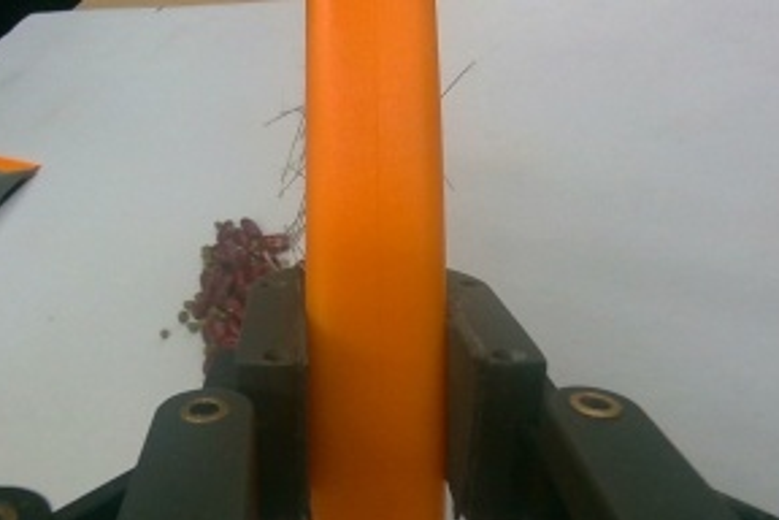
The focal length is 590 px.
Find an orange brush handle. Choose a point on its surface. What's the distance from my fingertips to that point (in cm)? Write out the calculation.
Where the fingertips would meet: pixel (367, 359), depth ≈ 11.2 cm
Orange brush handle: pixel (374, 223), depth ≈ 8.5 cm
Ahead = object depth − fingertip depth = 8.5 − 11.2 = -2.7 cm
Right of the fingertips ≈ -0.1 cm
Down from the fingertips ≈ -2.1 cm
Total distance = √(ahead² + right² + down²) = √((-2.7)² + (-0.1)² + (-2.1)²) = 3.4 cm
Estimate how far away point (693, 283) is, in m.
0.20
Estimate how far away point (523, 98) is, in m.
0.28
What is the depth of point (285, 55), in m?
0.38
